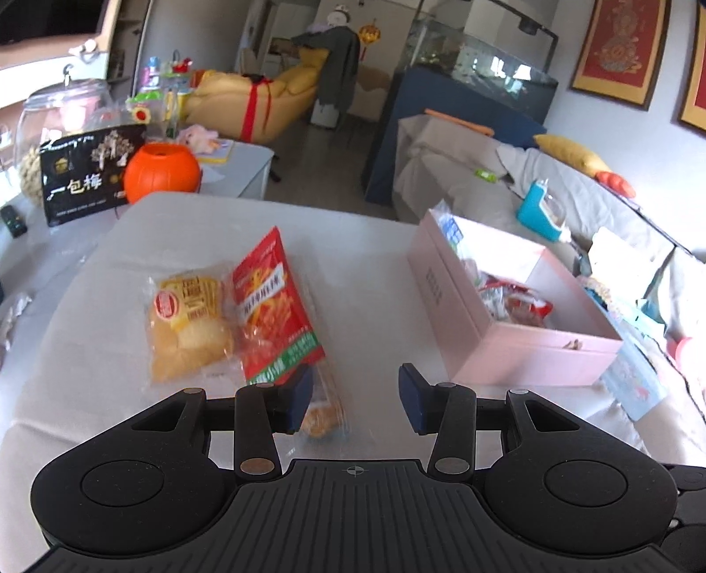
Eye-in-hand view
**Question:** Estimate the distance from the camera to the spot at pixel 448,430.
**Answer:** Somewhere near 74 mm.

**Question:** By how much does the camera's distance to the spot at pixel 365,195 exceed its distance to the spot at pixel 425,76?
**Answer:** By about 529 mm.

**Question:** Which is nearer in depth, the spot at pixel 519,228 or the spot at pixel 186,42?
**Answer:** The spot at pixel 519,228 is the nearer one.

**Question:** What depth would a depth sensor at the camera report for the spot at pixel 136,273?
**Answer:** Maybe 247 mm.

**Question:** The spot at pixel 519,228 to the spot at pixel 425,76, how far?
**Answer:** Estimated: 1159 mm.

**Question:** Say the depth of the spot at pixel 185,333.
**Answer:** It's roughly 181 mm from the lens.

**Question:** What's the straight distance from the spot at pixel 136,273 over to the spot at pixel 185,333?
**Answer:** Roughly 121 mm in a straight line.

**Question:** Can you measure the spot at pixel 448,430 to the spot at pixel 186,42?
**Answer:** Best guess: 4168 mm.

